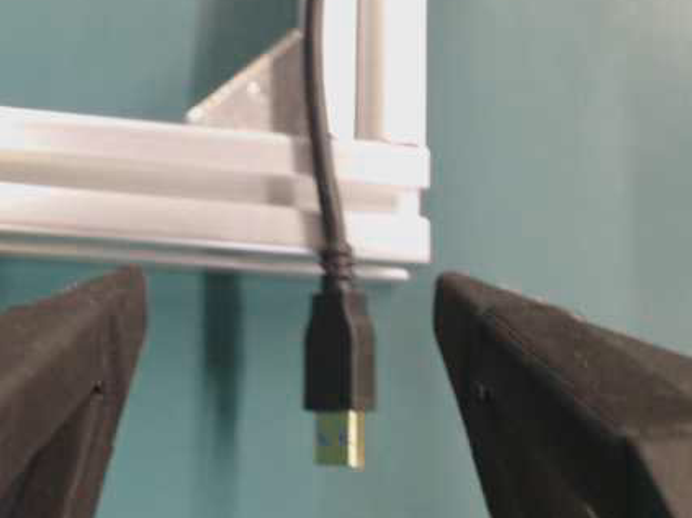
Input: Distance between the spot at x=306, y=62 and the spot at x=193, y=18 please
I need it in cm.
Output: 4.1
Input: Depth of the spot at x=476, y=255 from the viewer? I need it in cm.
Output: 29.1
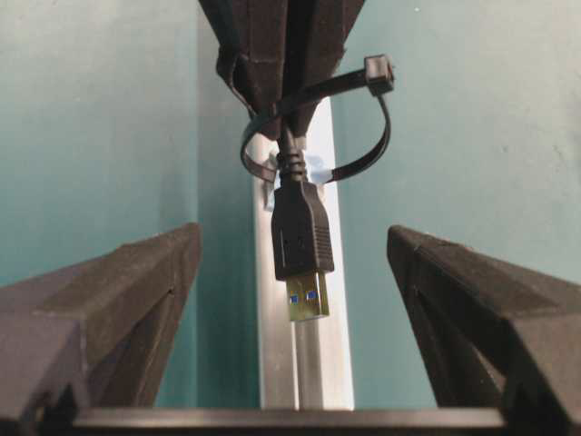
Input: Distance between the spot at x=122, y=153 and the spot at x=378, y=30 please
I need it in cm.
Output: 12.7
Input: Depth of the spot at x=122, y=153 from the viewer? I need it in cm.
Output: 23.3
